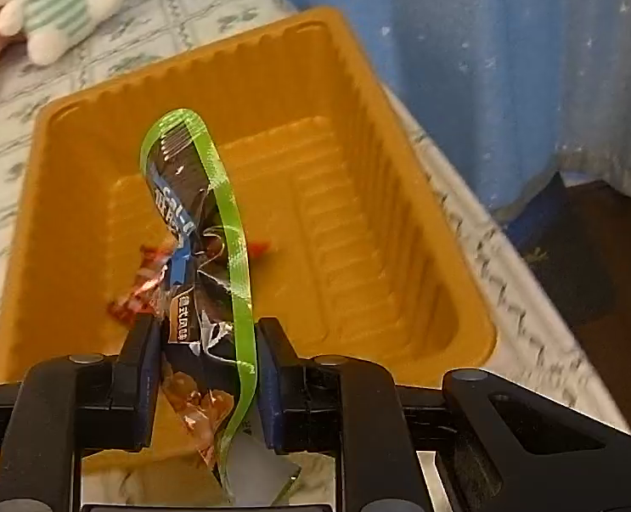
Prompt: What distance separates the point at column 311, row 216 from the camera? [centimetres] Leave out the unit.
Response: 37.0

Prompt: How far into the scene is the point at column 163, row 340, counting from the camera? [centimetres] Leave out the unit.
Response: 13.5

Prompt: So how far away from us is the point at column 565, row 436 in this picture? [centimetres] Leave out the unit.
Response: 8.0

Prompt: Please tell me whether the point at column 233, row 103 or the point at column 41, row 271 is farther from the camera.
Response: point at column 233, row 103

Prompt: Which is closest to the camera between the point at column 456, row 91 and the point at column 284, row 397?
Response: point at column 284, row 397

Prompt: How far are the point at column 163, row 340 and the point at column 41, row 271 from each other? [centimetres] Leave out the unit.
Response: 21.2

